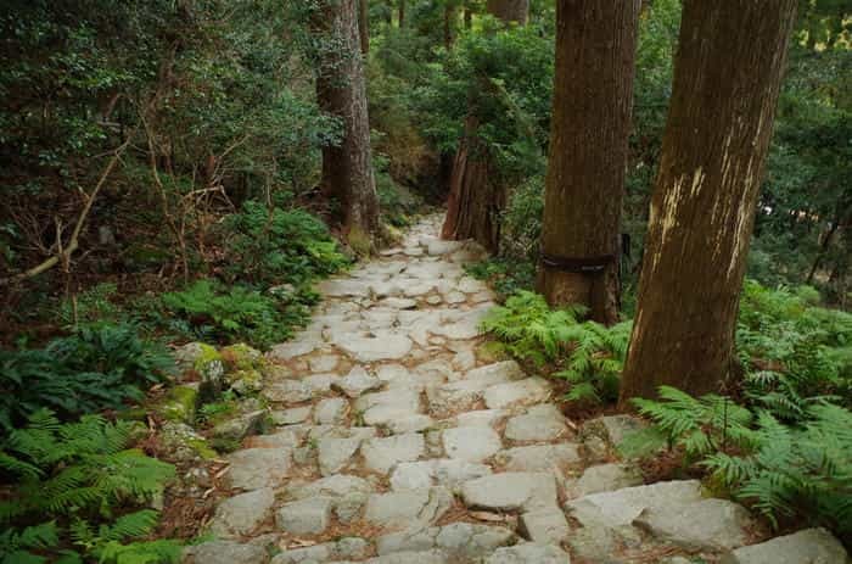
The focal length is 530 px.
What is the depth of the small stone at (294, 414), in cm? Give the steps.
Opposite edges: (271, 417), (311, 410)
Actual size ≈ 33.3 cm
Size in the image = √((311 - 271)² + (417 - 410)²) = 41 px
Distance = focal length · actual size / size in the image = 530 · 33.3 / 41 = 430.5 cm
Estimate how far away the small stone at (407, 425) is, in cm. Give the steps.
Opposite edges: (386, 425), (434, 422)
Actual size ≈ 37.3 cm
Size in the image = √((434 - 386)² + (425 - 422)²) = 48 px
Distance = focal length · actual size / size in the image = 530 · 37.3 / 48 = 411.9 cm
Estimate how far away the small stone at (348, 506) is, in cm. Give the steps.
Opposite edges: (335, 506), (364, 506)
Actual size ≈ 16.9 cm
Size in the image = 364 - 335 = 29 px
Distance = focal length · actual size / size in the image = 530 · 16.9 / 29 = 308.9 cm
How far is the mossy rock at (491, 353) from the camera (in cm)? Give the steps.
Opposite edges: (477, 357), (510, 357)
Actual size ≈ 33.3 cm
Size in the image = 510 - 477 = 33 px
Distance = focal length · actual size / size in the image = 530 · 33.3 / 33 = 534.8 cm
